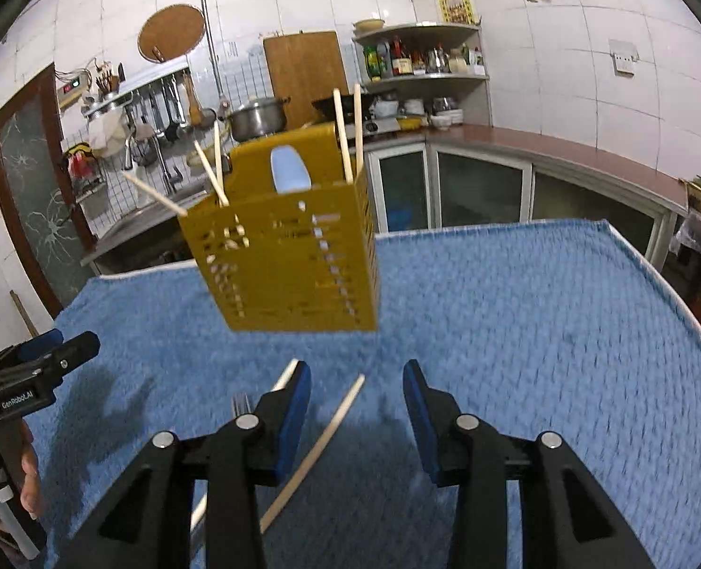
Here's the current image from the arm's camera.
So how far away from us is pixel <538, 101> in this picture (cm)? I'd estimate 103 centimeters.
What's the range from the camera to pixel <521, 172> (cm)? Approximately 82 centimeters.
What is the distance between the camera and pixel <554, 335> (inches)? Approximately 8 inches.
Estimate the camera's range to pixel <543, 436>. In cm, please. It's 6 centimeters away.
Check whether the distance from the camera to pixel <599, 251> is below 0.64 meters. Yes.
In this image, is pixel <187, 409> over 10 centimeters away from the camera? Yes.
